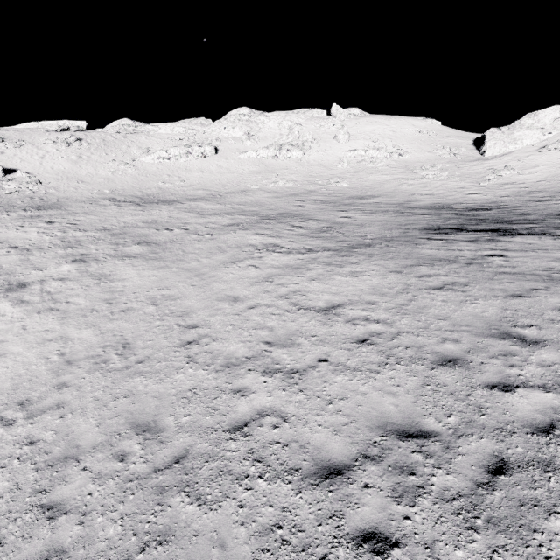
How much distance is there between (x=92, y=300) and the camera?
1334cm

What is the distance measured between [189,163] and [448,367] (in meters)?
49.0

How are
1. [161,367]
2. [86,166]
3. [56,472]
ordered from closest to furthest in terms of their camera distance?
[56,472] < [161,367] < [86,166]

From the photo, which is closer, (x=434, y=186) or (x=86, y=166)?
(x=434, y=186)

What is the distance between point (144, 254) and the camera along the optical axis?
58.1 ft

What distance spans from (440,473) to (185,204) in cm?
3179

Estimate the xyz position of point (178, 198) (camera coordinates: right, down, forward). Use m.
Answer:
(-12.42, -10.05, 34.41)

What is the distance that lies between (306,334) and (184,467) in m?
4.83

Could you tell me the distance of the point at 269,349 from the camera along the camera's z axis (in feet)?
28.6

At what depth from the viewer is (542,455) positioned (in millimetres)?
4699

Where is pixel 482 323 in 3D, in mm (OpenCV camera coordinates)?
(5872, 1256, 8117)

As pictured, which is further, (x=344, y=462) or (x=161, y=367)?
(x=161, y=367)

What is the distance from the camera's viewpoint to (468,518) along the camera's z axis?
4145 mm

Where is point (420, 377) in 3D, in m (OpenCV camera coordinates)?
(3.36, 2.34, 6.71)

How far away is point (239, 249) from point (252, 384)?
11.1 metres

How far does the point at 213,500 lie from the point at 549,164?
5012 centimetres

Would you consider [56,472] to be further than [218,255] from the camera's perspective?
No

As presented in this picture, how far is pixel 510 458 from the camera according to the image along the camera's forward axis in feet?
15.6

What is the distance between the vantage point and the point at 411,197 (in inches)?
1251

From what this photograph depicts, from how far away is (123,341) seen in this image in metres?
10.3

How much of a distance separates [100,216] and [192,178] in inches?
769

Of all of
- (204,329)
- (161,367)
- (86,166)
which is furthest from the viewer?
(86,166)

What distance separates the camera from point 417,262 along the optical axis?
41.3 ft
